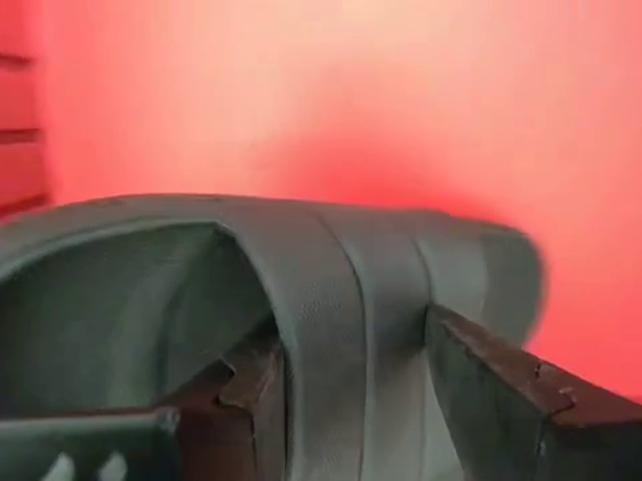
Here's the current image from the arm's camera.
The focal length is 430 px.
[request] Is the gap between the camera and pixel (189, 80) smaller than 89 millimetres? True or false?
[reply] false
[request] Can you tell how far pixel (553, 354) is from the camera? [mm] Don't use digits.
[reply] two hundred seven millimetres
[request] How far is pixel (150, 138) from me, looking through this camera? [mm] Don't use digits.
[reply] two hundred eight millimetres
